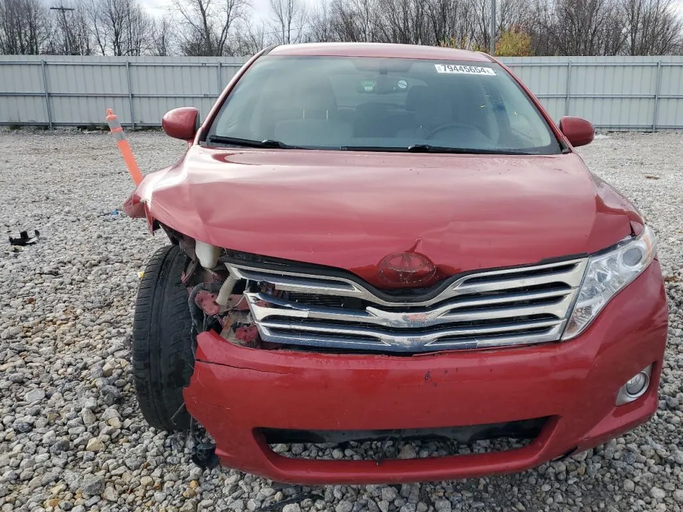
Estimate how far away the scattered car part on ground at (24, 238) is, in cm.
544.9
